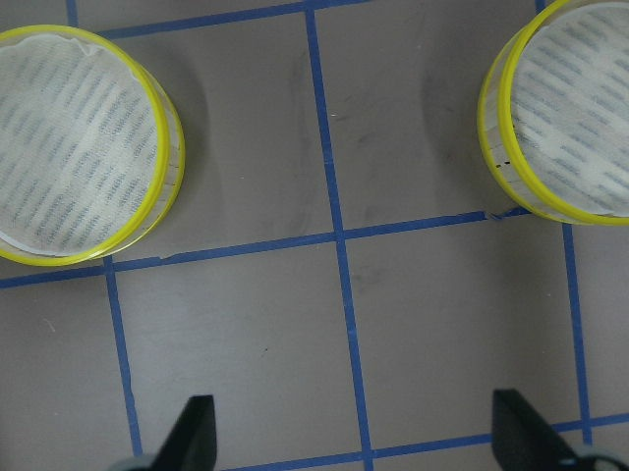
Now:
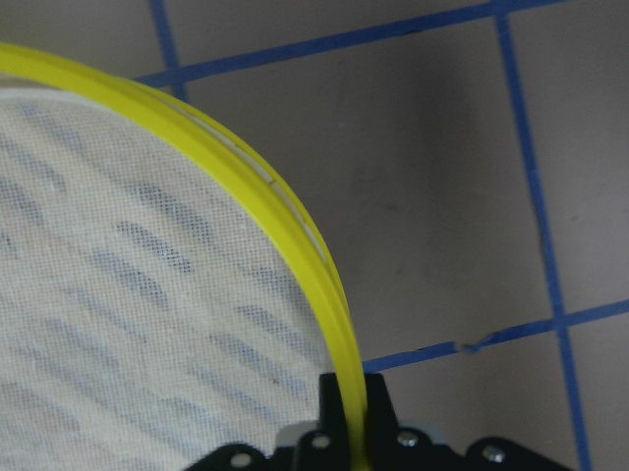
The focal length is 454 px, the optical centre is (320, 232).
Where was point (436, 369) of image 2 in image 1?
[471, 230]
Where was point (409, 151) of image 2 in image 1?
[464, 69]
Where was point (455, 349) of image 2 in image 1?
[485, 217]
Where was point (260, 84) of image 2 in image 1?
[364, 15]
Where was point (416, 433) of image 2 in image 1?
on the gripper
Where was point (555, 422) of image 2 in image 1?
[558, 280]
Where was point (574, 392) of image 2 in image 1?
[573, 259]
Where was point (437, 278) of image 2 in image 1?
[477, 162]
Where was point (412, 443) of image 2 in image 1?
on the gripper
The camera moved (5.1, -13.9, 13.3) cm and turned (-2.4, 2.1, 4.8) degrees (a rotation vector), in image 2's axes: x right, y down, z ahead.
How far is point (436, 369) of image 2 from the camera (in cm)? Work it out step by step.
Same point in image 1: (471, 230)
Lens distortion: small
Corrected for the turn = (471, 230) rotated by (2.4, -2.1, -4.8) degrees = (452, 199)
Shift in y = 199 - 369 = -170 px
Pixels from centre = 199 - 232 = -33 px
Depth = (focal length × move down - pixels from centre × move ahead) / shift = (454 × (-13.9) - (-33) × 13.3) / (-170) = (-6310.6 - (-438.9)) / (-170) = -5871.7 / (-170) = 34.5 cm
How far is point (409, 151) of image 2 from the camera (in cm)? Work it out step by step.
Same point in image 1: (464, 69)
Lens distortion: small
Corrected for the turn = (464, 69) rotated by (2.4, -2.1, -4.8) degrees = (433, 38)
Shift in y = 38 - 151 = -113 px
Pixels from centre = 38 - 232 = -194 px
Depth = (focal length × move down - pixels from centre × move ahead) / shift = (454 × (-13.9) - (-194) × 13.3) / (-113) = (-6310.6 - (-2580.2)) / (-113) = -3730.4 / (-113) = 33.0 cm
